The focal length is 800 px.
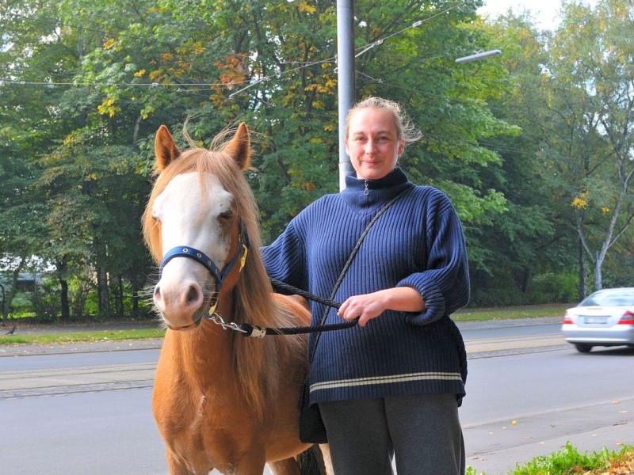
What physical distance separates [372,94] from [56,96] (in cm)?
1185

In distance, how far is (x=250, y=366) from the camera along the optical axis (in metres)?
3.14

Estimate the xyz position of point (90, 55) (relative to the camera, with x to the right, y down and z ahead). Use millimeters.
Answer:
(-6663, -5379, 23484)

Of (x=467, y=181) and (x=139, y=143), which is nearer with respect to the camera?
(x=139, y=143)

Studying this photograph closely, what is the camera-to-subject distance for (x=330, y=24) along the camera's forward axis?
75.3ft

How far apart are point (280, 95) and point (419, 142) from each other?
17.7 feet

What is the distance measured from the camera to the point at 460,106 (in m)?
25.8

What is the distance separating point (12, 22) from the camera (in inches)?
1147

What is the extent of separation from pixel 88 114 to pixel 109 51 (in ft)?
20.2

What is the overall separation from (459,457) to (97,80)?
22211mm

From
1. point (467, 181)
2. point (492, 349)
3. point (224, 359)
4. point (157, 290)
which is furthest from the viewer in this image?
point (467, 181)

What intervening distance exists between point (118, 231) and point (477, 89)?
13285 mm

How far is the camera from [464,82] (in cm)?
2669

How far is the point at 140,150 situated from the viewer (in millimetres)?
25562

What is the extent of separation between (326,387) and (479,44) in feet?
83.0

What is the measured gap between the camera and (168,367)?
323 cm

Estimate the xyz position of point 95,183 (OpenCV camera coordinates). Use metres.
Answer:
(-7.66, -1.88, 27.58)

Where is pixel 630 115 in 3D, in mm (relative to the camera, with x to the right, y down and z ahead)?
(15733, -6106, 40031)

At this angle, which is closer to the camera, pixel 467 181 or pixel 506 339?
pixel 506 339

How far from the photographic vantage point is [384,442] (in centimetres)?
303

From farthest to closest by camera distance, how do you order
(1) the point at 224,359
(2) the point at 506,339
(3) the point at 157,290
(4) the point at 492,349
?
(2) the point at 506,339 → (4) the point at 492,349 → (1) the point at 224,359 → (3) the point at 157,290

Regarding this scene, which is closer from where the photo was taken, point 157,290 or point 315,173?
point 157,290

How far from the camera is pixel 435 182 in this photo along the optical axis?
86.5 ft
